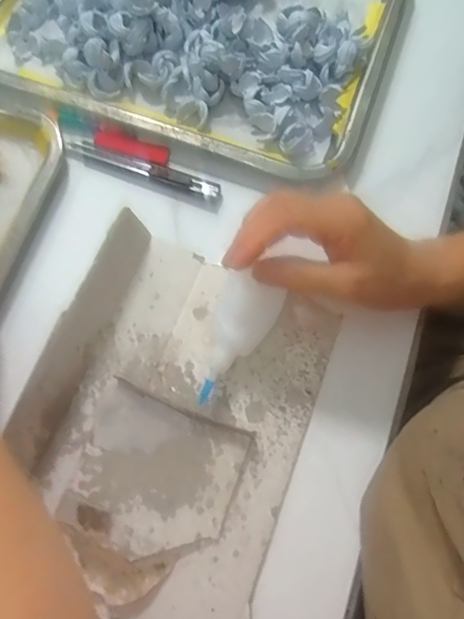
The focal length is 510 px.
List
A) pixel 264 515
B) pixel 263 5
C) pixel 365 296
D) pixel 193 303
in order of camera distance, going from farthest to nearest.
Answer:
pixel 263 5
pixel 193 303
pixel 264 515
pixel 365 296

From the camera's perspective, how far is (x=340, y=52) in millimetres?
414

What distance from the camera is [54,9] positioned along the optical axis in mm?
430

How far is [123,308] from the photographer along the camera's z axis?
1.231 ft

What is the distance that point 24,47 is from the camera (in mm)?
436

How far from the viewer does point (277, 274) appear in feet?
1.03

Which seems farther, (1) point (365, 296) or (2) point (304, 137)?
(2) point (304, 137)

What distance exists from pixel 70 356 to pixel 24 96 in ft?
0.75

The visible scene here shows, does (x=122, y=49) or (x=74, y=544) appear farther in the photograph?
(x=122, y=49)

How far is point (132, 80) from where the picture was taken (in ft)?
1.37

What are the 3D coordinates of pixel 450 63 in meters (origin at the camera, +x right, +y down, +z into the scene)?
(0.192, -0.216, 0.437)

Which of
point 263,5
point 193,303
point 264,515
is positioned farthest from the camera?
point 263,5

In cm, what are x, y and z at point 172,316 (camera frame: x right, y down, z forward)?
(-4.4, 0.5, 37.8)

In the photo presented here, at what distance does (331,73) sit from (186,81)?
0.12 meters

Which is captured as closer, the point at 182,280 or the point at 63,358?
the point at 63,358

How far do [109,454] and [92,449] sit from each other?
0.01m

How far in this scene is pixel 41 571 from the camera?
0.754 ft

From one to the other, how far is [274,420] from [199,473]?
0.06 m

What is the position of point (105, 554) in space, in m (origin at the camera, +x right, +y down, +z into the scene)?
(-0.078, 0.150, 0.334)

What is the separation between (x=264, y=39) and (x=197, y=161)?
121 millimetres

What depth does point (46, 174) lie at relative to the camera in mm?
385

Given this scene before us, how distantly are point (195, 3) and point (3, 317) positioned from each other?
311 mm

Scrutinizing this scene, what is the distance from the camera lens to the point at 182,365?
368 mm
